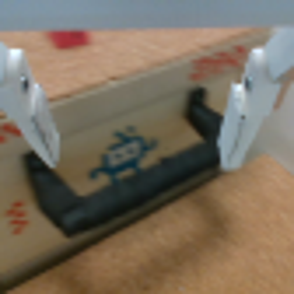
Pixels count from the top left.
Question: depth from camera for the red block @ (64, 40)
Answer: 14.4 in

